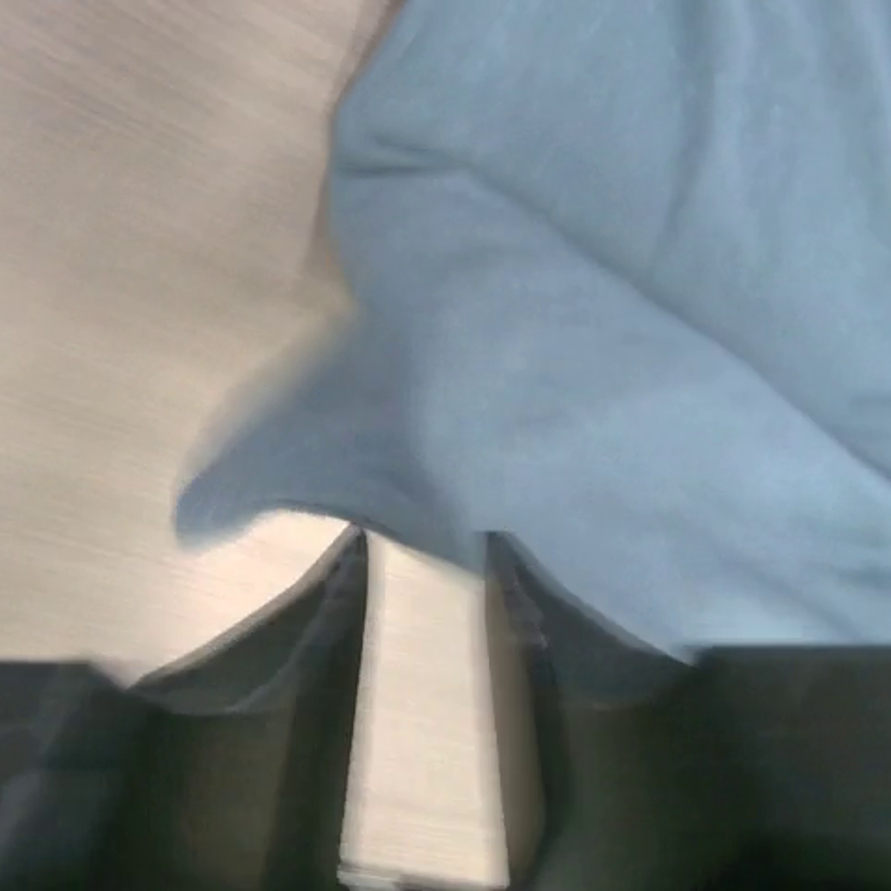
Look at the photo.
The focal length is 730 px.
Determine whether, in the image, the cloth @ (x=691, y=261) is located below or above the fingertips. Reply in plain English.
In the image, the cloth @ (x=691, y=261) is above the fingertips.
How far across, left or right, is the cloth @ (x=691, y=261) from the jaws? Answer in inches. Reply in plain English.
Compared with the fingertips, the cloth @ (x=691, y=261) sits off to the side by 4.1 inches right.
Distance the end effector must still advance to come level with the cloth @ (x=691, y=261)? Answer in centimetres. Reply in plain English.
Projected onto the approach axis, the distance from the fingertips to the cloth @ (x=691, y=261) comes to 16.4 centimetres.
